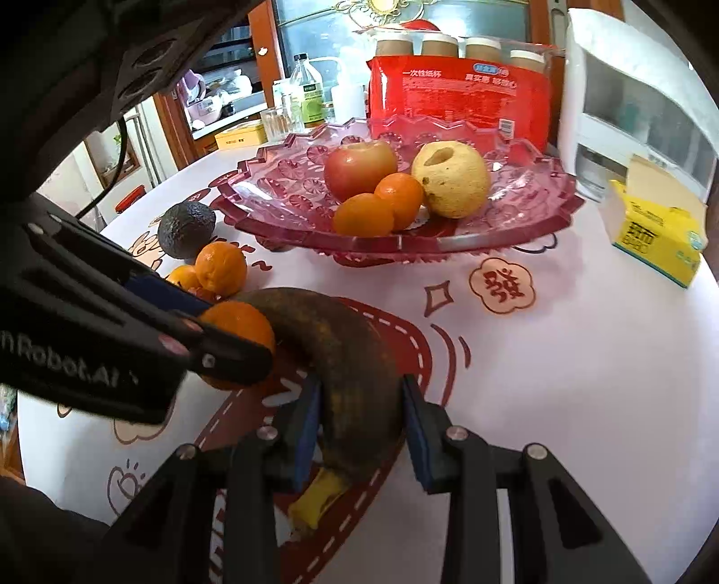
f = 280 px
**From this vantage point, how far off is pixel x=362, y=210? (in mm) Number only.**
163

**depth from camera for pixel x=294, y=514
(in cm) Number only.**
7.8

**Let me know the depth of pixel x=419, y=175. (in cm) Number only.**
19.6

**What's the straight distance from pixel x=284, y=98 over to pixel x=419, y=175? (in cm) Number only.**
54.1

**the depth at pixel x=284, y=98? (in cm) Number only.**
48.9

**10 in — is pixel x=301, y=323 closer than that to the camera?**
Yes

